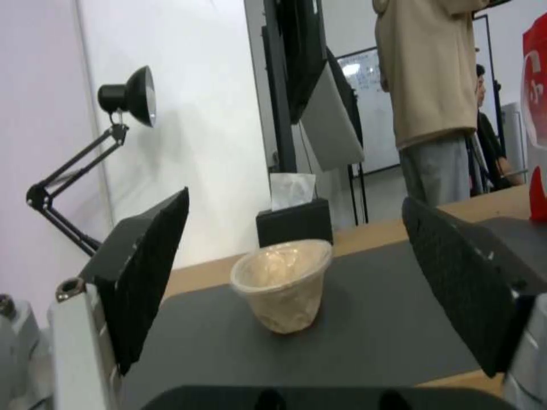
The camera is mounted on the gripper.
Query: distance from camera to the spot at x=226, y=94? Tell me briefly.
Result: Its depth is about 894 mm.
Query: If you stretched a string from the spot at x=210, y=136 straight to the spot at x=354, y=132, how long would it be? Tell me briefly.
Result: Roughly 1210 mm.
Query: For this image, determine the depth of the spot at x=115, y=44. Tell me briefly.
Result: 890 mm.
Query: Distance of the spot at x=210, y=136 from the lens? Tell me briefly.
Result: Maybe 901 mm.
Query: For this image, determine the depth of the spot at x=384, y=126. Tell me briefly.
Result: 2962 mm.
